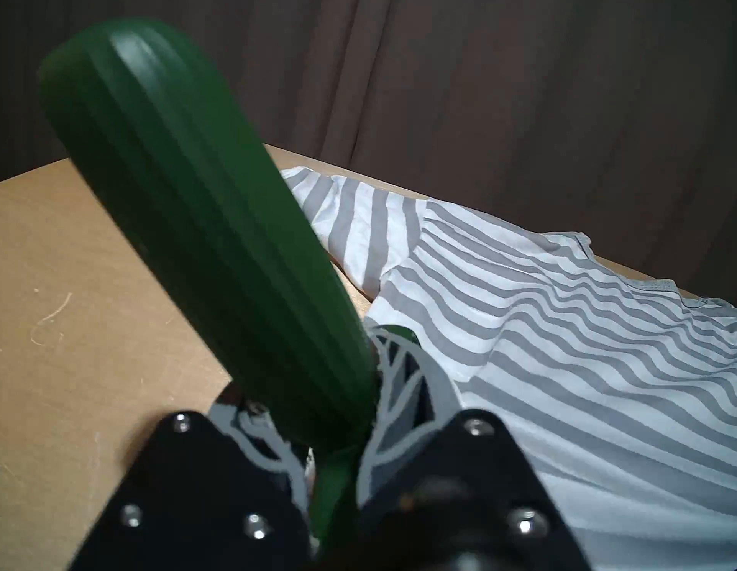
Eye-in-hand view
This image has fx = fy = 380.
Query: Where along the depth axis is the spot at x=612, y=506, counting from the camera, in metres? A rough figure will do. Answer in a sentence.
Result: Looking through the camera, the spot at x=612, y=506 is about 0.16 m away.
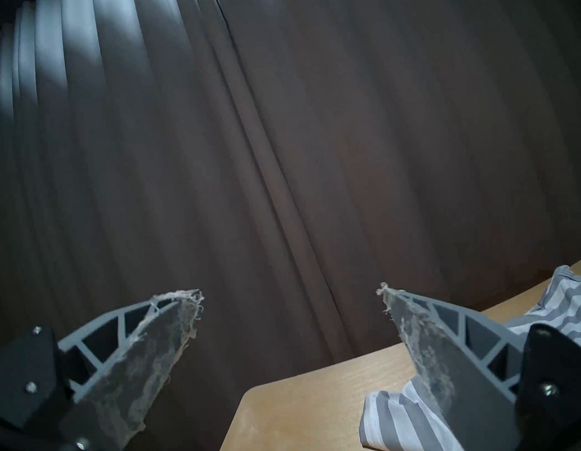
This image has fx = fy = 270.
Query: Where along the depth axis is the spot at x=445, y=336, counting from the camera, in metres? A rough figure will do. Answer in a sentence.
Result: Looking through the camera, the spot at x=445, y=336 is about 0.07 m away.
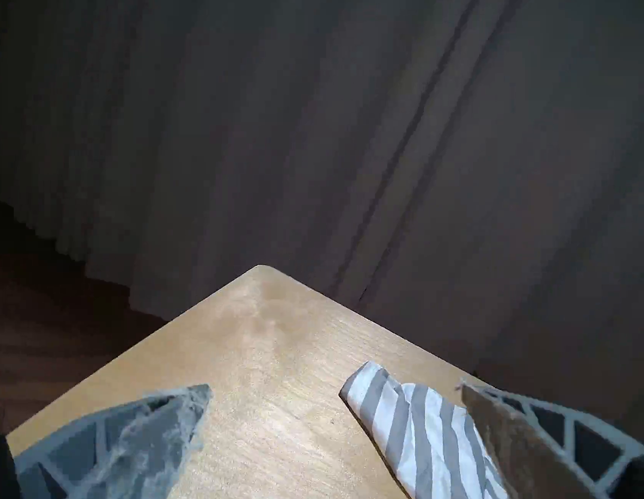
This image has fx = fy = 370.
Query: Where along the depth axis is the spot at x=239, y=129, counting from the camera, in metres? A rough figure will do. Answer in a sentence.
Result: Looking through the camera, the spot at x=239, y=129 is about 1.07 m away.
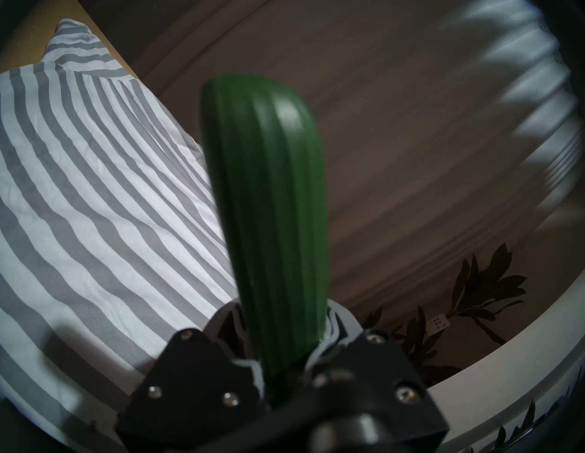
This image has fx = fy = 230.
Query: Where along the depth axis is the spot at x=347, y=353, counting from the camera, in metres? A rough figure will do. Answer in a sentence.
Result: Looking through the camera, the spot at x=347, y=353 is about 0.07 m away.
